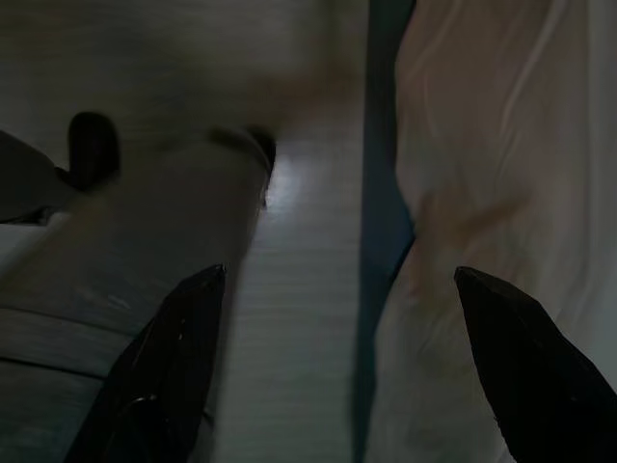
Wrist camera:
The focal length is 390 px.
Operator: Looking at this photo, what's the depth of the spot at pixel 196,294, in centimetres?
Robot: 9.0
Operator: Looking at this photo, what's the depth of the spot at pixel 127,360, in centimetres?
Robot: 7.3
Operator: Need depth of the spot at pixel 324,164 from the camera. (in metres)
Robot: 0.601
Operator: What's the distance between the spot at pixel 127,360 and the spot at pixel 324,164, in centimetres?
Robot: 54.5
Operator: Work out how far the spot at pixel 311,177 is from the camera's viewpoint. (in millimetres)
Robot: 604
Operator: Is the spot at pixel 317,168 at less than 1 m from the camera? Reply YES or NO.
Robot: YES.
